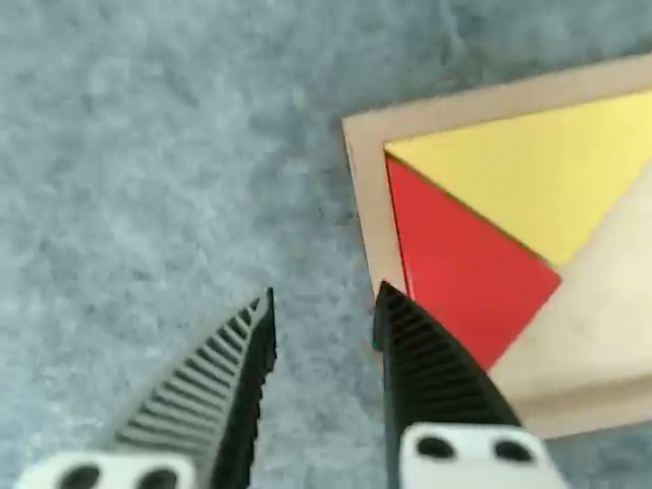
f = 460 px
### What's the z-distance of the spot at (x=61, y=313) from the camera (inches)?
Approximately 6.0 in.

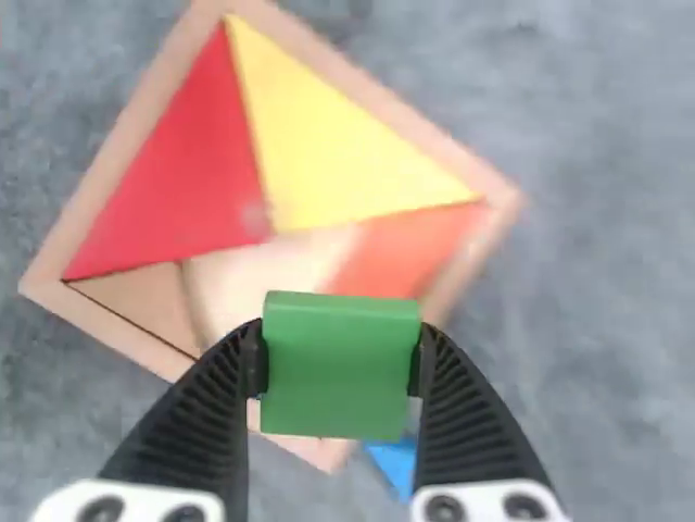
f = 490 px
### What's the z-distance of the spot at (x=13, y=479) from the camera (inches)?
Approximately 6.8 in.

